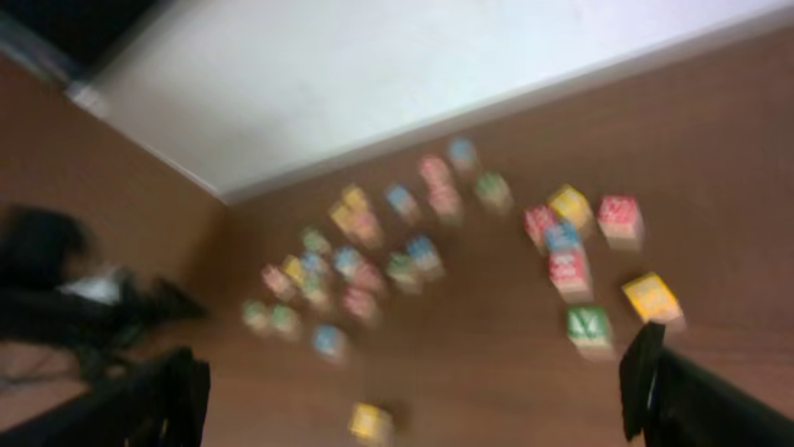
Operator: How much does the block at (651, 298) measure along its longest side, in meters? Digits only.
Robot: 0.052
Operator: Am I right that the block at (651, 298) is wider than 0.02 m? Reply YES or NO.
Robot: YES.
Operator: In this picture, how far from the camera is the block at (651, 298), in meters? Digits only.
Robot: 0.355
